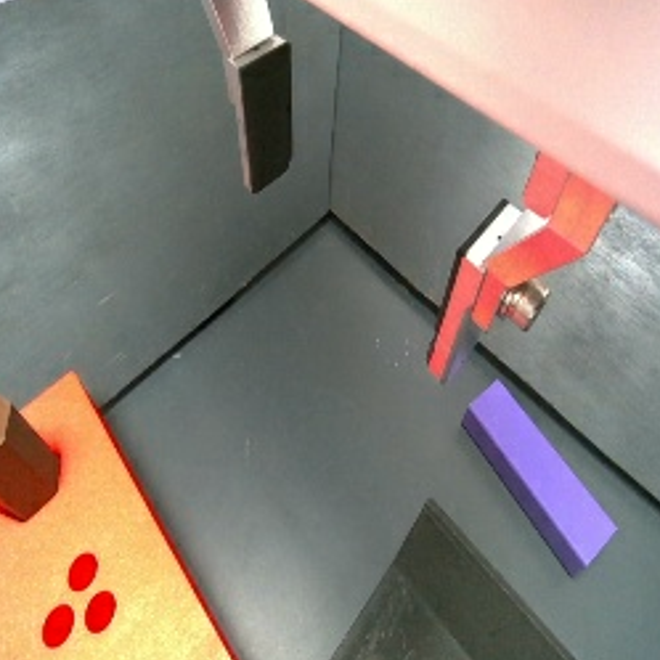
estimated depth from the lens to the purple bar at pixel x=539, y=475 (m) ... 0.276
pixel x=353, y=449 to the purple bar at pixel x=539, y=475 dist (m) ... 0.125
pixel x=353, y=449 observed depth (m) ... 0.304
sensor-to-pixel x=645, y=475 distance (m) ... 0.284
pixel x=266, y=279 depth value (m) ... 0.378
